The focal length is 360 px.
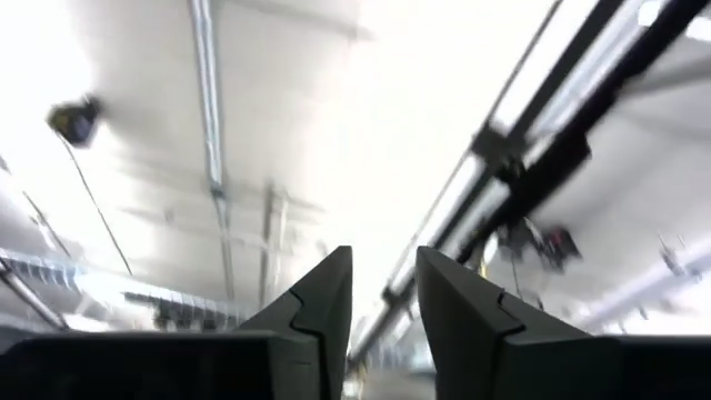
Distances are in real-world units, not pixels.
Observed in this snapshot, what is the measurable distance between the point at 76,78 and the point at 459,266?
216.6 cm

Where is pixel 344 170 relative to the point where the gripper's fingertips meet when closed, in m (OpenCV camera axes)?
(-0.079, -0.190, 1.734)

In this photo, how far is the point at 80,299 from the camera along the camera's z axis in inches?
131.23

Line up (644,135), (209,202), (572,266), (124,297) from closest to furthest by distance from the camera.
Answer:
(644,135), (572,266), (209,202), (124,297)

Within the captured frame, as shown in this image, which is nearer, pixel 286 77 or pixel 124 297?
pixel 286 77

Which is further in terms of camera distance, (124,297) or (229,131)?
(124,297)

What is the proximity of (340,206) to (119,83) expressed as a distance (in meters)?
1.235

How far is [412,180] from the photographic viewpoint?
1776mm

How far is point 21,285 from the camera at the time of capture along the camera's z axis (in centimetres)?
289.5

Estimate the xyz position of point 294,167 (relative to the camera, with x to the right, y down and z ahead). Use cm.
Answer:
(-33.6, -19.4, 190.9)

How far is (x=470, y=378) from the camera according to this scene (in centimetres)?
7.5

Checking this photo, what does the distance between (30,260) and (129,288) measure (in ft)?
2.488

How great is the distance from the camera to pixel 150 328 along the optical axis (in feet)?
10.965

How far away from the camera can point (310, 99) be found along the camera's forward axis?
5.038ft

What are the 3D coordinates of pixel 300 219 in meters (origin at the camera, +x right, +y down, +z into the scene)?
(-0.365, 0.098, 2.274)

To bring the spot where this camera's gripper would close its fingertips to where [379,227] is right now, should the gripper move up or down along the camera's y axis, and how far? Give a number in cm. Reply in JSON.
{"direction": "down", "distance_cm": 12.0}

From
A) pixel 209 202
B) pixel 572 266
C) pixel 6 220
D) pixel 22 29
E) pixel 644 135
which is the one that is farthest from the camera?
pixel 6 220

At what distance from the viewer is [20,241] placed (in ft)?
9.151

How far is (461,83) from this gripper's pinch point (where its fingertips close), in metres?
1.342

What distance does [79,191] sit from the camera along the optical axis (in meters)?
2.477

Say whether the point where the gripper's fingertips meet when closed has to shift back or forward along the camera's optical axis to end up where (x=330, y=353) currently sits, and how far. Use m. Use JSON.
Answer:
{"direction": "back", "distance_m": 0.042}

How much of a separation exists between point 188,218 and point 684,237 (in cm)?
282.1

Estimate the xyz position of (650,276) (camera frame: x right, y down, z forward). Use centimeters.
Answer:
(148.0, 36.6, 180.2)

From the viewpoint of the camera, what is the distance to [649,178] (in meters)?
1.396

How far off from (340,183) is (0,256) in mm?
2871

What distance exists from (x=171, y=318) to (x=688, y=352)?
3923 mm

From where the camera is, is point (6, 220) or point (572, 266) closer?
point (572, 266)
